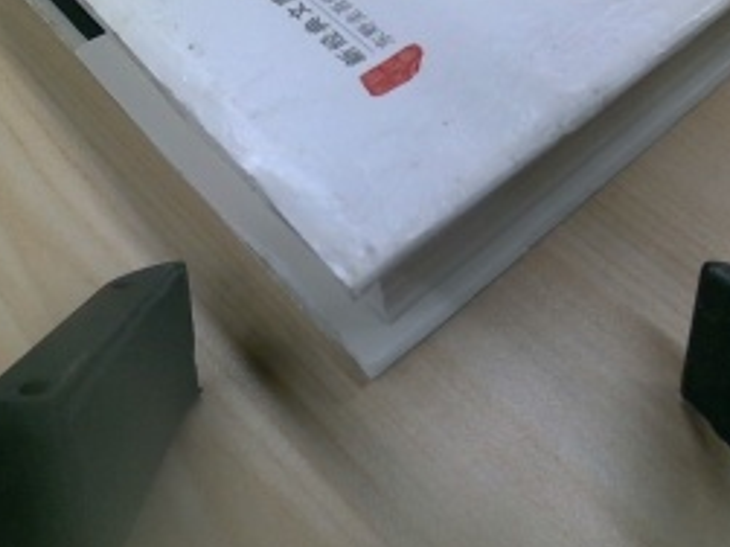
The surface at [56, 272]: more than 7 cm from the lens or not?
yep
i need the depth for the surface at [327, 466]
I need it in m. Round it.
0.10
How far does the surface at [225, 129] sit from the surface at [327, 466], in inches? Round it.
2
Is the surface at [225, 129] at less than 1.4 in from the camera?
nope
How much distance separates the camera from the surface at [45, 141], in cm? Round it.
13
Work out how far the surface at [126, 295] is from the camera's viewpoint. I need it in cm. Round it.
8
